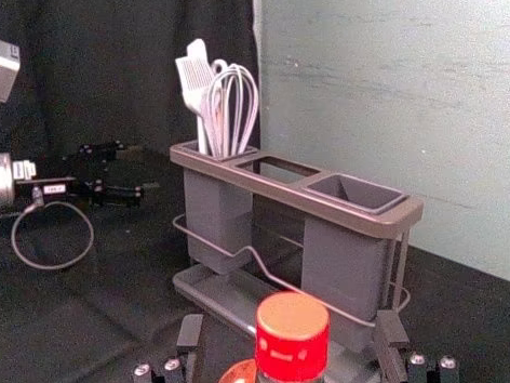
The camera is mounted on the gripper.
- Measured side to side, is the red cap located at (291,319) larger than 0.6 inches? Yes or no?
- yes
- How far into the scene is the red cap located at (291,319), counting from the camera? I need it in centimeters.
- 16.2 centimeters
